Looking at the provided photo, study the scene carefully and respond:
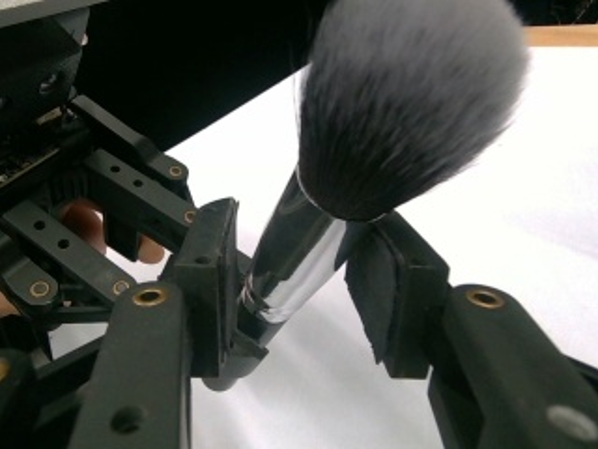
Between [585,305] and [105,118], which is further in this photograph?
[585,305]

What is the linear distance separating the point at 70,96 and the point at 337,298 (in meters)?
0.169

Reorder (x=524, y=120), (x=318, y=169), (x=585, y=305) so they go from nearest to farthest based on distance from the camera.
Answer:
(x=318, y=169), (x=585, y=305), (x=524, y=120)

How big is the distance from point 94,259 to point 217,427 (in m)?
0.123

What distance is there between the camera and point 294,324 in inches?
9.14

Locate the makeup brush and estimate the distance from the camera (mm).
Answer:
[389, 122], 57 mm

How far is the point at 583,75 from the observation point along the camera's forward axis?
1.133ft

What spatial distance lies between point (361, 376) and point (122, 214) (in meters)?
0.132

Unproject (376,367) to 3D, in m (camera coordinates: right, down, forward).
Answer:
(0.037, 0.068, 0.199)

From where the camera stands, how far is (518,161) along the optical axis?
0.286 m

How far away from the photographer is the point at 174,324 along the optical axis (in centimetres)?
6.2

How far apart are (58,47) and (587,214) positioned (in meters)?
0.263

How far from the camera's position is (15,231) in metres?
0.114

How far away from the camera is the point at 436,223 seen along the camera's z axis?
263 millimetres

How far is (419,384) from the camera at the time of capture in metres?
0.186

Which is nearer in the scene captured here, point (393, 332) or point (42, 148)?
point (393, 332)

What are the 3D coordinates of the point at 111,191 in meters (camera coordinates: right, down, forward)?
(-0.071, -0.012, 0.147)

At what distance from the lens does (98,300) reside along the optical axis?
0.374 feet
